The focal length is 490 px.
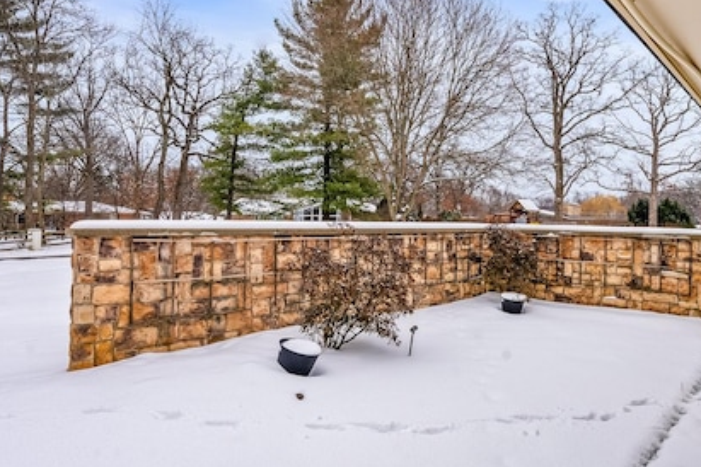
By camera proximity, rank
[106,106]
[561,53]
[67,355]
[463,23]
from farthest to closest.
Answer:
[106,106] > [561,53] > [463,23] > [67,355]

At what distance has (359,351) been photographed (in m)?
4.06

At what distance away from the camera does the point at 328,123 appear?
1413cm

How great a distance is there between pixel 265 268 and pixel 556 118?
14729 millimetres

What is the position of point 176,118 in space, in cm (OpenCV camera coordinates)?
(-625, -416, 1823)

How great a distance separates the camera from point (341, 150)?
47.3 feet

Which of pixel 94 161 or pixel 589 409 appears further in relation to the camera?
pixel 94 161

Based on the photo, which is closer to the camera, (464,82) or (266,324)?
(266,324)

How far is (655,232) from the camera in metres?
5.99

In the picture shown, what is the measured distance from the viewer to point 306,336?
421 centimetres

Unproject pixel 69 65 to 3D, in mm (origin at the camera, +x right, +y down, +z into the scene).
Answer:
(-10358, -6206, 18871)

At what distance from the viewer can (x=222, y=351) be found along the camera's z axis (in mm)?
3830

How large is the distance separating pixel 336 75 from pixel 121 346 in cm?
1089

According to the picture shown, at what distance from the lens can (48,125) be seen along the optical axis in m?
18.4

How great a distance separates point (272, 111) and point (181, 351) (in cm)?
1345

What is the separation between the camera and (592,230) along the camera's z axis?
643cm

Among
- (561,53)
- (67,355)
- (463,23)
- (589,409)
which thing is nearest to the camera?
(589,409)

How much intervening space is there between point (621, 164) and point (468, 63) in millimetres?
8610

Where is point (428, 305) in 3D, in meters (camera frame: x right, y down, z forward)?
(0.99, 0.91, 6.05)

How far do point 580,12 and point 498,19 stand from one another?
176 inches

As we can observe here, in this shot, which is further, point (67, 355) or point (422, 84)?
point (422, 84)

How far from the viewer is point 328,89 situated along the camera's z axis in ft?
44.5

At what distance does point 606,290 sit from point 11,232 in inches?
816
